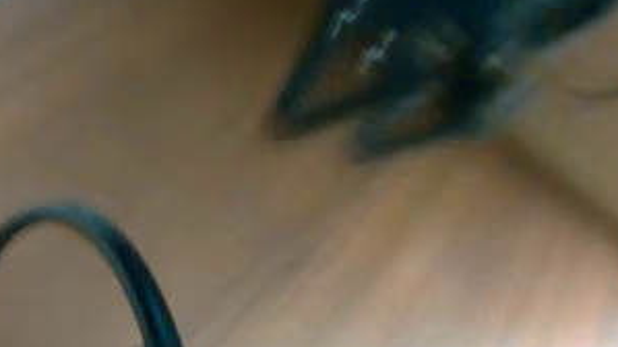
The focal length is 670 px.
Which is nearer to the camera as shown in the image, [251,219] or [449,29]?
[449,29]

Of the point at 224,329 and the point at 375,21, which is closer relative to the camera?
the point at 375,21

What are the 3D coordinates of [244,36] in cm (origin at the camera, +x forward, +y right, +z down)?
(81.0, -7.9, -16.6)

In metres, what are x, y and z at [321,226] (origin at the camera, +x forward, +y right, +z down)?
(0.681, 0.010, 0.053)

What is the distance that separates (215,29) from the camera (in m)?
0.792

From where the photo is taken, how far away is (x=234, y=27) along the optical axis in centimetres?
81.2

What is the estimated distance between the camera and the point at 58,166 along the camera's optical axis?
0.571m

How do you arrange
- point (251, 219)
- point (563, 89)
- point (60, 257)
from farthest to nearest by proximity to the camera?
point (563, 89), point (251, 219), point (60, 257)

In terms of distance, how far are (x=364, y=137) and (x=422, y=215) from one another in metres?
0.386

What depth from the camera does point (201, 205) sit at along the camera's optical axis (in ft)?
2.046

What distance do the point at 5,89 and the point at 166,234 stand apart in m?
0.204

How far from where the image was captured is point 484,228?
0.800 m

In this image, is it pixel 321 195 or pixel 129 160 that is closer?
pixel 129 160

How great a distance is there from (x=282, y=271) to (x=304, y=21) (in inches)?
15.46

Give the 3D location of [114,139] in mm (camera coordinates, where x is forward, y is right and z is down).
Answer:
(620, -185, -33)

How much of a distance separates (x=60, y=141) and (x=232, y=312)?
0.219 metres

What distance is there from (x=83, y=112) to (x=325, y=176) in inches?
10.33

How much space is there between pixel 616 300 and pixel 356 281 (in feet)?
1.180

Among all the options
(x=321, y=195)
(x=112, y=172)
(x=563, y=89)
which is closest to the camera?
(x=112, y=172)

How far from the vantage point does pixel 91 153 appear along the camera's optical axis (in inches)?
23.50

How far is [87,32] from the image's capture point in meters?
0.688

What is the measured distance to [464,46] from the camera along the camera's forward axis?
295 mm

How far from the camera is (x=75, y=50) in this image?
66.3 cm
